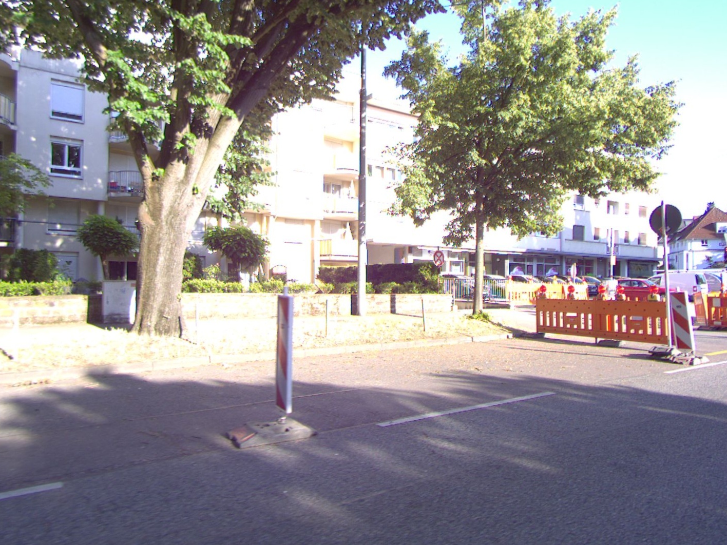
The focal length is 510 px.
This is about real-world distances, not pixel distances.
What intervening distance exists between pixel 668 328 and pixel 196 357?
9984 mm

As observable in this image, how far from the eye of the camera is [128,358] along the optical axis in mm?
8355

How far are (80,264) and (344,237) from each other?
15188mm

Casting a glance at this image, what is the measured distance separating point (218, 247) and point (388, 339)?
54.6 ft

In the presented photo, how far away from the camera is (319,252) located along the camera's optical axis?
31972 mm

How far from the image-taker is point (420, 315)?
15.4m

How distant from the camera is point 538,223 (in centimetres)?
1871

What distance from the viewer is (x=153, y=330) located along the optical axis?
9862 mm

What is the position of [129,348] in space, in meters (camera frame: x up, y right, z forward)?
(-1.34, -4.29, 8.97)

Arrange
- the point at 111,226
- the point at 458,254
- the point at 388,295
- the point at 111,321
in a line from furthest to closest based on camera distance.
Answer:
1. the point at 458,254
2. the point at 111,226
3. the point at 388,295
4. the point at 111,321

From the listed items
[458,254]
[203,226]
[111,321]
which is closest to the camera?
[111,321]

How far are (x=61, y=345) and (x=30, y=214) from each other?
17.8 meters

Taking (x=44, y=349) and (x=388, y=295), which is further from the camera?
(x=388, y=295)

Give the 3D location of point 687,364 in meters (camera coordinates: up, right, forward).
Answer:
(-1.55, 5.67, 9.37)

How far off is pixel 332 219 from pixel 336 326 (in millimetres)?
21289

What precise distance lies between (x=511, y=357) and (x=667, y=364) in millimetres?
2631

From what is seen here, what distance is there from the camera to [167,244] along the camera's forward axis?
10.0 metres

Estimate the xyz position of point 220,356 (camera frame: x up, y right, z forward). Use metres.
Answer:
(-1.49, -2.65, 9.19)

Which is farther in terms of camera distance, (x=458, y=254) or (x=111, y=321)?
(x=458, y=254)

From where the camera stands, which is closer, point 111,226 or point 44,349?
point 44,349

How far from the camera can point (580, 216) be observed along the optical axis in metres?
49.5

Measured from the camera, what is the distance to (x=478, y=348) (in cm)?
1135

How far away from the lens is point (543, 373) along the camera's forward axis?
827 cm
